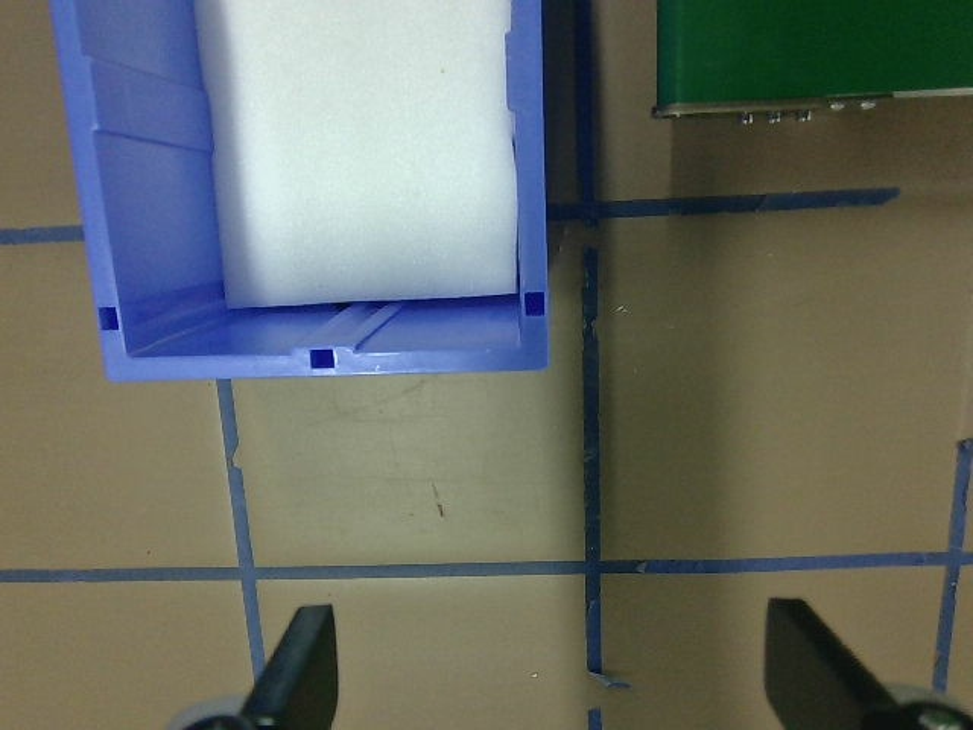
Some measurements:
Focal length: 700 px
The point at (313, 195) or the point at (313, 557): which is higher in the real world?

the point at (313, 195)

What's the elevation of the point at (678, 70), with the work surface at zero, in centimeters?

roughly 6.8 centimetres

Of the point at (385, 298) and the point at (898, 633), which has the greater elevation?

the point at (385, 298)

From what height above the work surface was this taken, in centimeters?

roughly 43.8 centimetres

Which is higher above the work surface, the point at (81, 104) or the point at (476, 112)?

the point at (81, 104)

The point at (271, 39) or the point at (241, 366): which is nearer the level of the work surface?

the point at (271, 39)

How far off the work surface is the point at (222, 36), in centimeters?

roughly 3.1 centimetres

